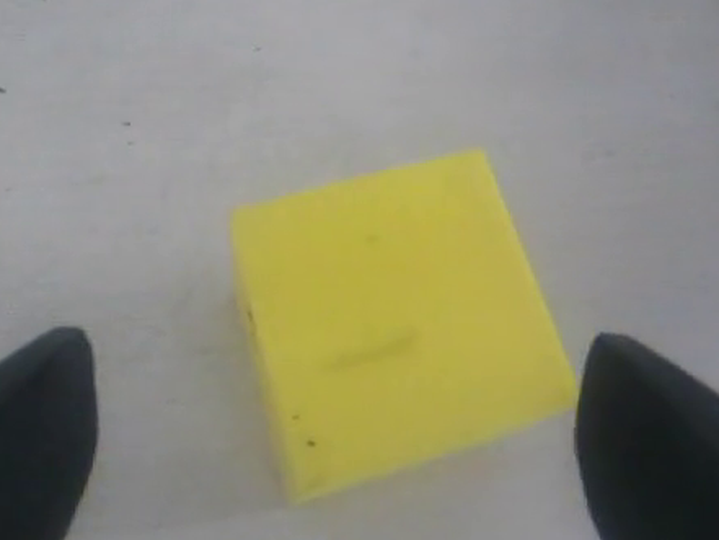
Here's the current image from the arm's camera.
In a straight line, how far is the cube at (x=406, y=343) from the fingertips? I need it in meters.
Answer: Estimated at 0.044 m.
